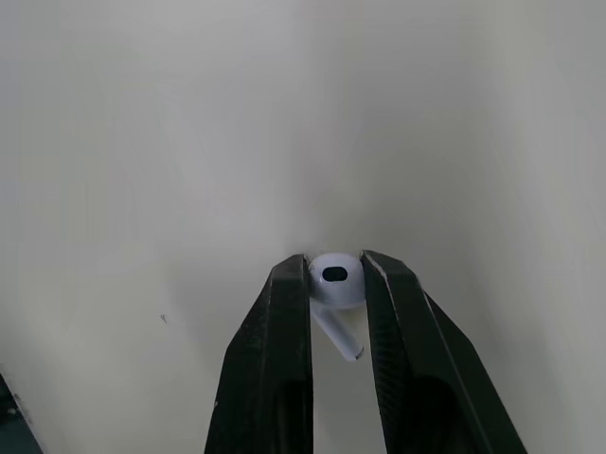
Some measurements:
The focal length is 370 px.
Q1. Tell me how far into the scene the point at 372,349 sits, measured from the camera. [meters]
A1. approximately 0.081m

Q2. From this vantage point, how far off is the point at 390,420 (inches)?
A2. approximately 2.7in

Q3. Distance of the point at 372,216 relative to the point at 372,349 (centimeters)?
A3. approximately 3.9cm

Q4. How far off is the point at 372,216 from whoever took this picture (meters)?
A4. approximately 0.106m

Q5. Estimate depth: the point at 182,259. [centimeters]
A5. approximately 11.2cm

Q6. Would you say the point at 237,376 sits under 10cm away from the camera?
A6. yes

